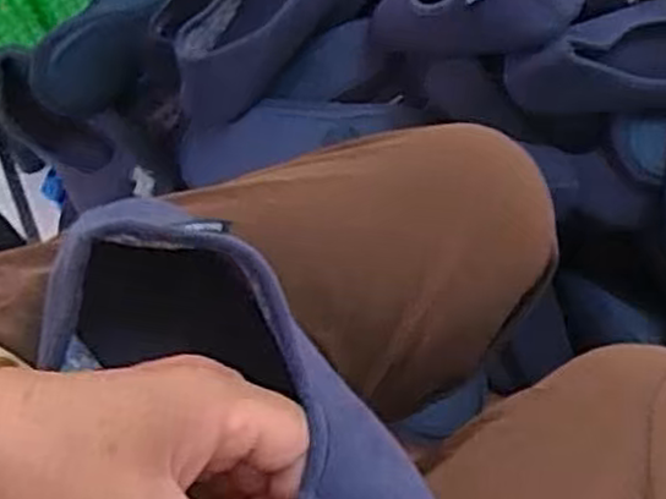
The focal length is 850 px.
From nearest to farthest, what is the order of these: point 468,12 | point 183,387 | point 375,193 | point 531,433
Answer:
point 183,387 < point 531,433 < point 375,193 < point 468,12

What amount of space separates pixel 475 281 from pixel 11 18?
2.779 ft

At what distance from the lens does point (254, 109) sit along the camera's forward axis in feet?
2.698

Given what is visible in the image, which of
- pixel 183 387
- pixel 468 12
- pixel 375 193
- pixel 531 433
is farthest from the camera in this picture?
pixel 468 12

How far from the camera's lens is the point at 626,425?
1.117 ft

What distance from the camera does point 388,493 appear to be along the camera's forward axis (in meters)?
0.303

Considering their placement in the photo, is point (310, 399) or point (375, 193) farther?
point (375, 193)

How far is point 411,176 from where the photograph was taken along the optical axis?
0.417 m

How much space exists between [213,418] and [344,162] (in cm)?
18.1

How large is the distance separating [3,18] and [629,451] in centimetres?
95.9

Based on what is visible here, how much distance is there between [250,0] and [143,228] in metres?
0.530

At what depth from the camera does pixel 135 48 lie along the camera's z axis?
36.26 inches

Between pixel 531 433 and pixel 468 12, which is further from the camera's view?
pixel 468 12

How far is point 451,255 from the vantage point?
0.407 metres

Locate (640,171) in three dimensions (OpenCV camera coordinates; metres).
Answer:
(0.268, -0.067, 0.704)

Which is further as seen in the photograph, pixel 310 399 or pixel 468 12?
pixel 468 12

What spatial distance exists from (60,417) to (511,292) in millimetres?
231

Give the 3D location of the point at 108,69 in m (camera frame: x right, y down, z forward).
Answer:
(-0.226, -0.188, 0.902)

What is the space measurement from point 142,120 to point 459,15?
39.3 cm

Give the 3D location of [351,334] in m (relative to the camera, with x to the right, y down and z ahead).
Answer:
(0.010, 0.040, 0.407)

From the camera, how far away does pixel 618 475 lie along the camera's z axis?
1.077ft

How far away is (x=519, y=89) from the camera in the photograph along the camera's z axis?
69.0cm

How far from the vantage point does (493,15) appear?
0.668 metres
